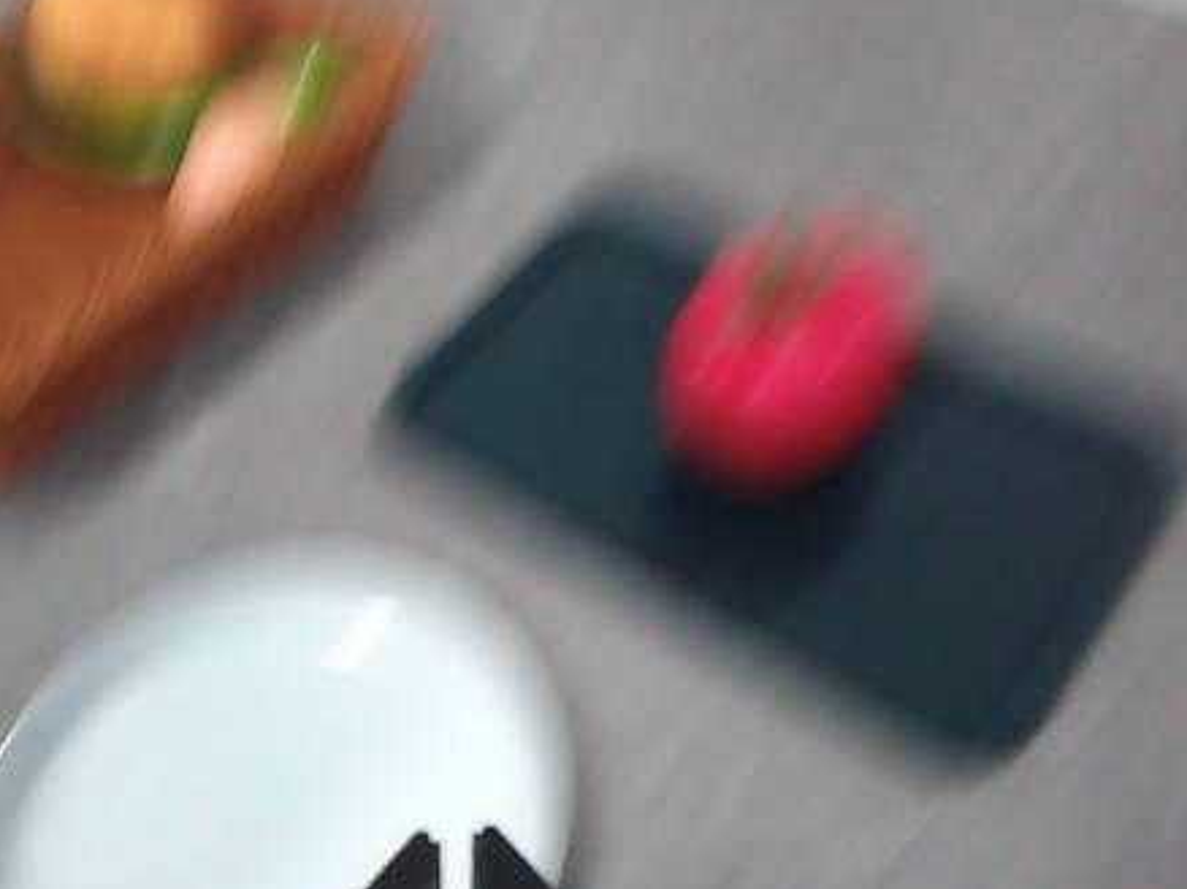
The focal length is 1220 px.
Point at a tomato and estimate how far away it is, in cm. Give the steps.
Position in the image: (792, 342)
Opposite edges: (694, 288), (887, 411)
Apparent span = √((887 − 694)² + (411 − 288)²) = 229 px
Physical span ≈ 7.8 cm
Depth = focal length × physical span / apparent span = 1220 × 7.8 / 229 = 41.6 cm
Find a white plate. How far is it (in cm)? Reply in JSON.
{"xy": [239, 749], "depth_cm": 40.9}
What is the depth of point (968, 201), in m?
0.546
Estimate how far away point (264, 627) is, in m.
0.433
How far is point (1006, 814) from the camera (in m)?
0.374
